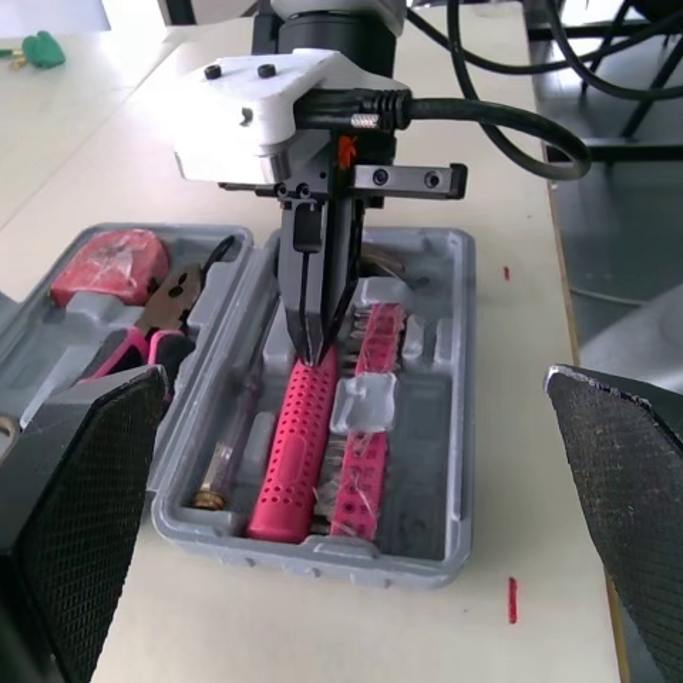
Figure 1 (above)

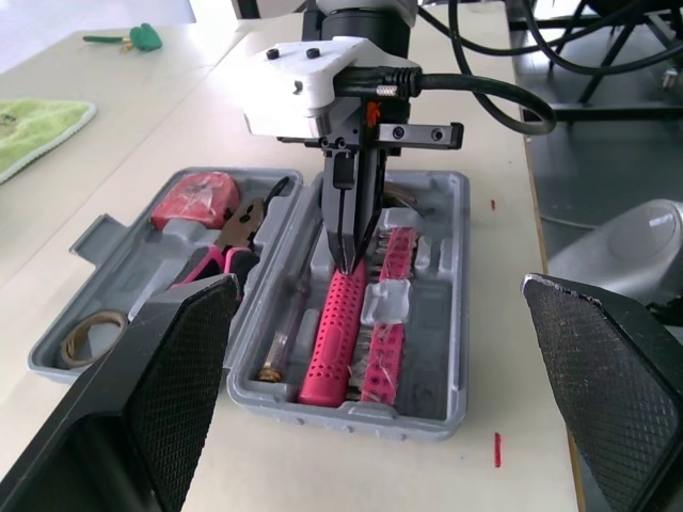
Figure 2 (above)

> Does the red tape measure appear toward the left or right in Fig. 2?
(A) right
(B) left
B
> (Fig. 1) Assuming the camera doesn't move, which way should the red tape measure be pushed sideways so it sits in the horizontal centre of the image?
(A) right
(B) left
A
